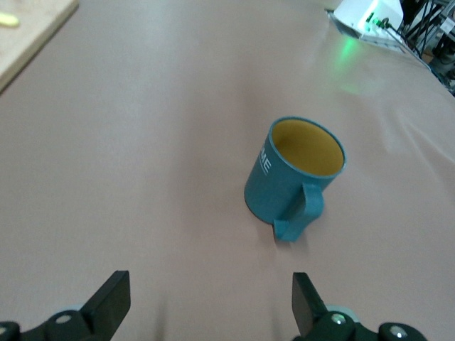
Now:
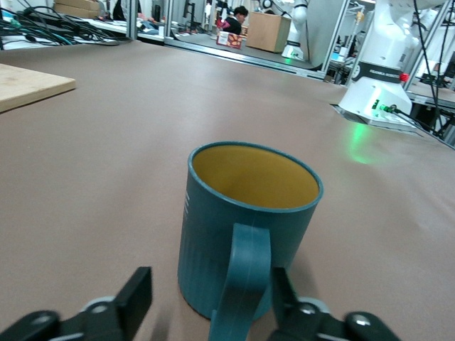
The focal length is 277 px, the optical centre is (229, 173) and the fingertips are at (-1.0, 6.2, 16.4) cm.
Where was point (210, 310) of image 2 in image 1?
[271, 219]
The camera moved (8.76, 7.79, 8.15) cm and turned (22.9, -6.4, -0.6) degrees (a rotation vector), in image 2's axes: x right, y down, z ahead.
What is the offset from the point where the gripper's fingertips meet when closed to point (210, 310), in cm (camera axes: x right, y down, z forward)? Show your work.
Same point in image 1: (271, 219)
Lens distortion: small
With the camera's turn undone = (271, 219) rotated by (-22.9, 6.4, 0.6) degrees = (313, 352)
Parallax in x = 313 - 210 = 103 px
Pixels from centre = 313 - 229 = 84 px
Depth = (focal length × move right - pixels from centre × move ahead) / parallax = (277 × 8.76 - 84 × 8.15) / 103 = (2426.52 - 684.6) / 103 = 1741.92 / 103 = 16.9 cm
Right of the camera = (x - centre x) × depth / focal length = (210 - 229) × 16.9 / 277 = -1.2 cm
Down from the camera = (y - centre y) × depth / focal length = (310 - 173) × 16.9 / 277 = 8.4 cm
Offset = (right, down, depth) - fingertips = (-1.2, 8.4, 16.9) - (-1.0, 6.2, 16.4) = (-0.2, 2.2, 0.5) cm
If I closed now, would that point be between the fingertips? no
